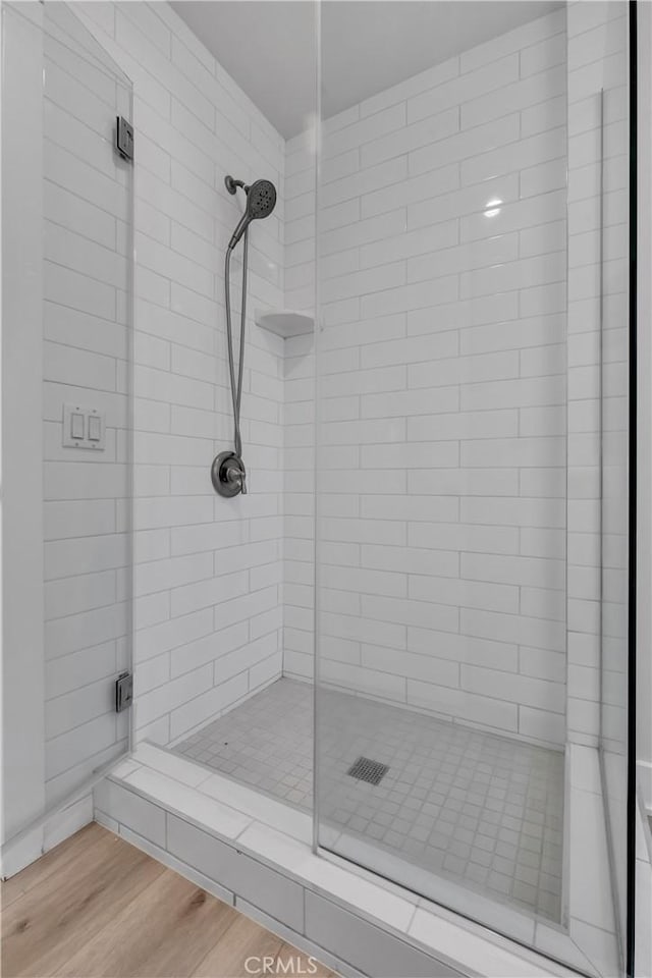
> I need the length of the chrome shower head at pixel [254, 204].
0.24 metres.
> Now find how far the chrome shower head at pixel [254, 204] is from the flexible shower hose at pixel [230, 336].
0.42 metres.
